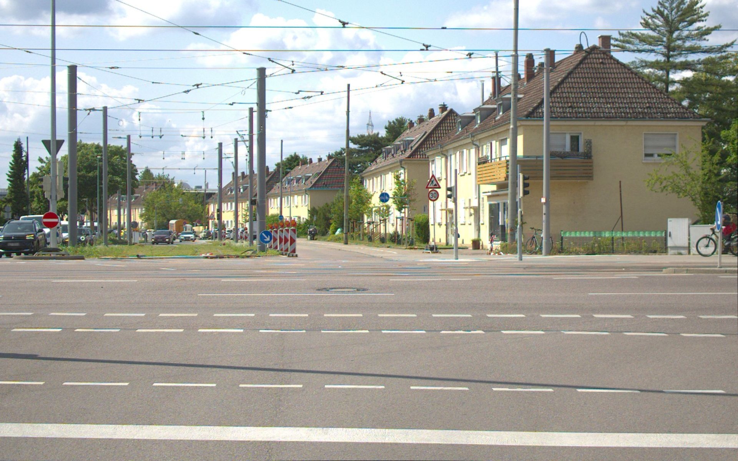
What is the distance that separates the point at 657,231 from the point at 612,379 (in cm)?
4046

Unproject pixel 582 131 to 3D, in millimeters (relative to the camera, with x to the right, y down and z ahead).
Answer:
(10386, -4492, 63224)

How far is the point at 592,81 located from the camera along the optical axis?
64719 mm

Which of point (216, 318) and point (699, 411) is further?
point (216, 318)

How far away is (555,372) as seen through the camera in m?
12.2

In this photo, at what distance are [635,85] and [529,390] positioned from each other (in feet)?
182

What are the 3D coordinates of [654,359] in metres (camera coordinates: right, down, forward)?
(2.93, 1.35, 13.38)

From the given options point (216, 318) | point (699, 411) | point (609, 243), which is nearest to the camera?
point (699, 411)

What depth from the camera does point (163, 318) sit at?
16.6 m

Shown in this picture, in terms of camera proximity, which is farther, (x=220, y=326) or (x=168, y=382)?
(x=220, y=326)

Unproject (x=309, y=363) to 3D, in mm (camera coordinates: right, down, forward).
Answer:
(-543, 1295, 12478)

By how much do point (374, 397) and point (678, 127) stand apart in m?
55.5

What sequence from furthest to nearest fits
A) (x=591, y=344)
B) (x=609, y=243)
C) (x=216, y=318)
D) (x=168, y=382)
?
(x=609, y=243) → (x=216, y=318) → (x=591, y=344) → (x=168, y=382)

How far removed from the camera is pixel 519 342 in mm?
14481

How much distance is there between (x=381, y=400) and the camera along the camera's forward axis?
414 inches

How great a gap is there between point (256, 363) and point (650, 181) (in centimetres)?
5326

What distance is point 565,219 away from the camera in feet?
207

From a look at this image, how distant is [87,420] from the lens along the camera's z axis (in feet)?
30.5

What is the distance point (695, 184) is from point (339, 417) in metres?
43.9

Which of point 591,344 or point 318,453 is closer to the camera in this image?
point 318,453

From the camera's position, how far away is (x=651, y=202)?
2498 inches

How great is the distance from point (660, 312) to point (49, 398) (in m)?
10.1

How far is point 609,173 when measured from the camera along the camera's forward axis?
63.3 m
